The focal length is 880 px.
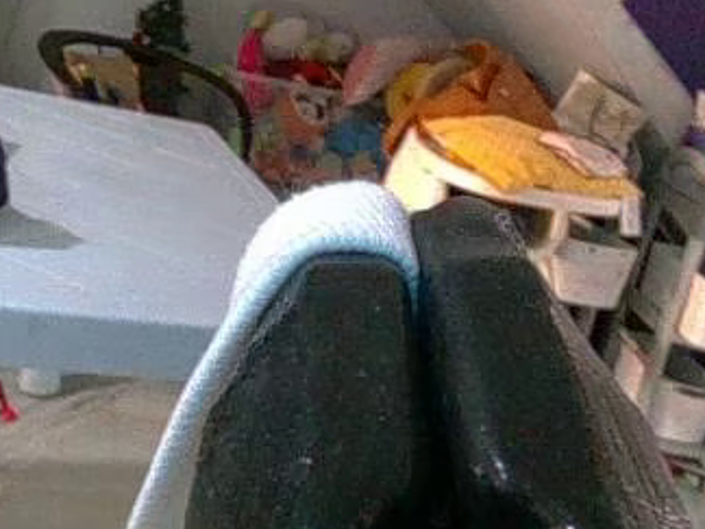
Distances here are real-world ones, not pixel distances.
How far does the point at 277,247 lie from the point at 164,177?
0.90 m

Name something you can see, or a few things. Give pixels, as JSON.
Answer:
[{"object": "hanger", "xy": [264, 297]}]

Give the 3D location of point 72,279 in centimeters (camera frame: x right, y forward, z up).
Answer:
(-19.9, 61.7, -1.1)

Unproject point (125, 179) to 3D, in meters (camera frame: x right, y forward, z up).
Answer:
(-0.238, 0.905, 0.088)

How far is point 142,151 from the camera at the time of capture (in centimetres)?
106.2

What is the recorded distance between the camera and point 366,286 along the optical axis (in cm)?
7.5

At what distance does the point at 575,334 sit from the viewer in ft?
0.24

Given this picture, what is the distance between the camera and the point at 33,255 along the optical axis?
64.6 cm

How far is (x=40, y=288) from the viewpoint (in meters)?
0.59

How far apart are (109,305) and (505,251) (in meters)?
0.55

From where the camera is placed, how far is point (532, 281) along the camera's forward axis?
0.252ft

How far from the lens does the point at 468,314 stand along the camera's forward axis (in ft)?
0.23

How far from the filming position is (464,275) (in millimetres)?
77
